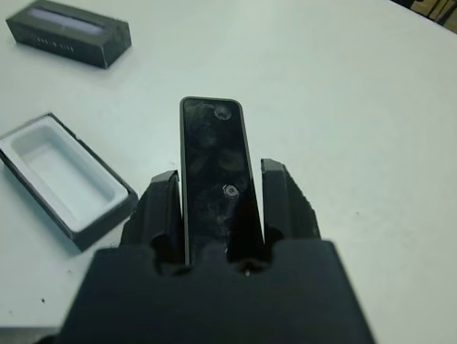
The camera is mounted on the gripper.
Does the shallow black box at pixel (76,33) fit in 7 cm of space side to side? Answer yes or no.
yes
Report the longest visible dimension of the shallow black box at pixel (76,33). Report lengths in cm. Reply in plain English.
About 11.8 cm, I think.
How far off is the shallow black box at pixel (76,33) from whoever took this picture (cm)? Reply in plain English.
Depth: 27.2 cm.
